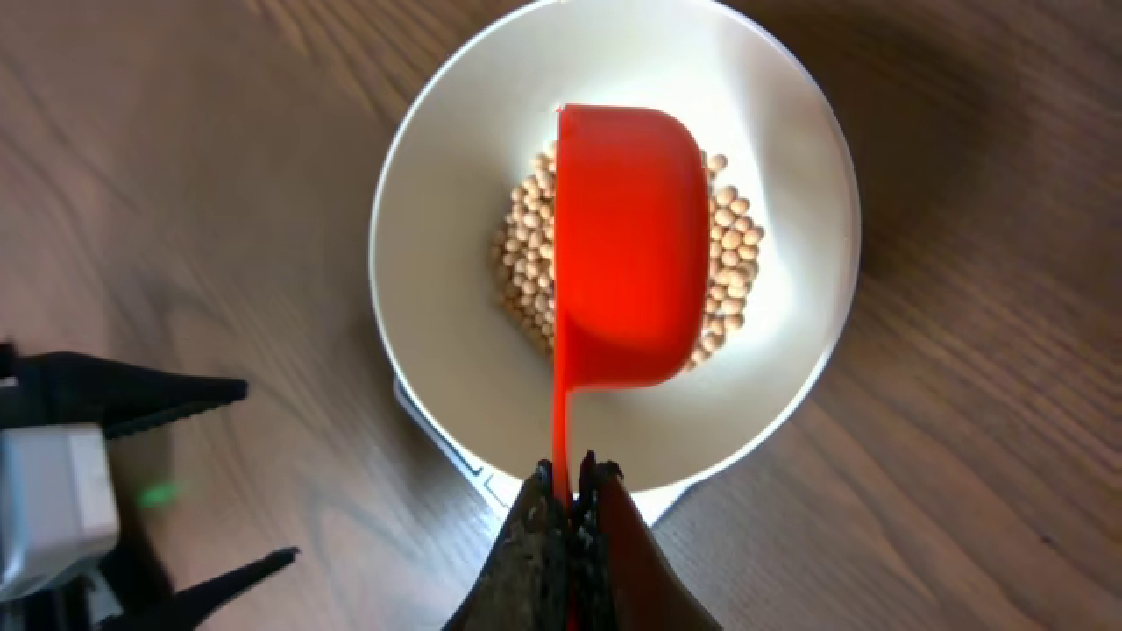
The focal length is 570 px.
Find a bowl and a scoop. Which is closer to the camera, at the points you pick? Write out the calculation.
Bowl: at (672, 55), depth ≈ 19.9 cm
Scoop: at (633, 190), depth ≈ 9.6 cm
Comparison: 9.6 < 19.9
Answer: scoop
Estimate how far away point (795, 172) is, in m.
0.185
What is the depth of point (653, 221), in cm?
9.5
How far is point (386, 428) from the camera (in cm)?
34.2
